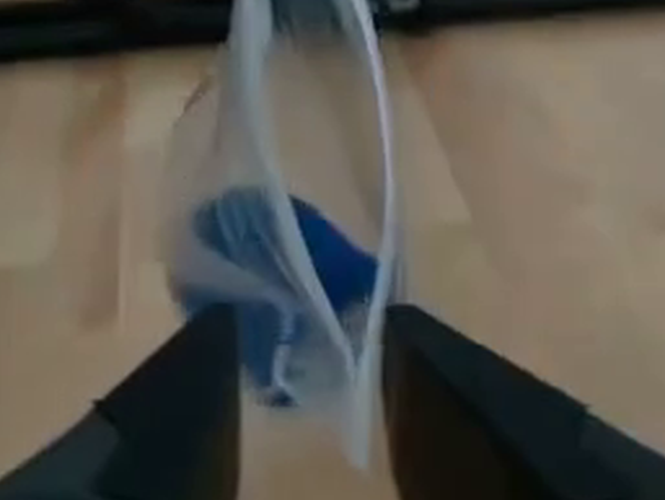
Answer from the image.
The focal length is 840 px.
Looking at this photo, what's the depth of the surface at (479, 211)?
54.2 centimetres
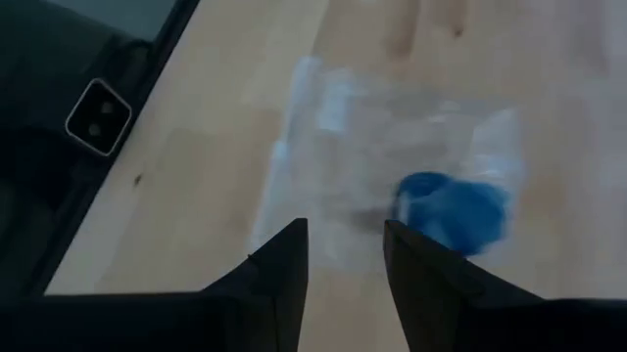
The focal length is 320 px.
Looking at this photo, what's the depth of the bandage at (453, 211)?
18.8 centimetres
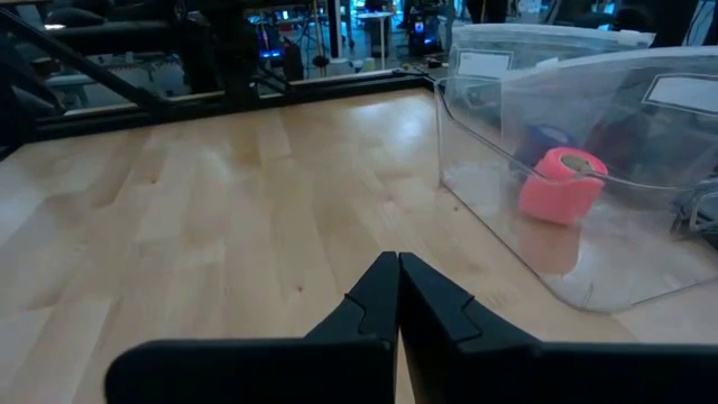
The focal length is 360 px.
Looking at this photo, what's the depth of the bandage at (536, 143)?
31.6 centimetres
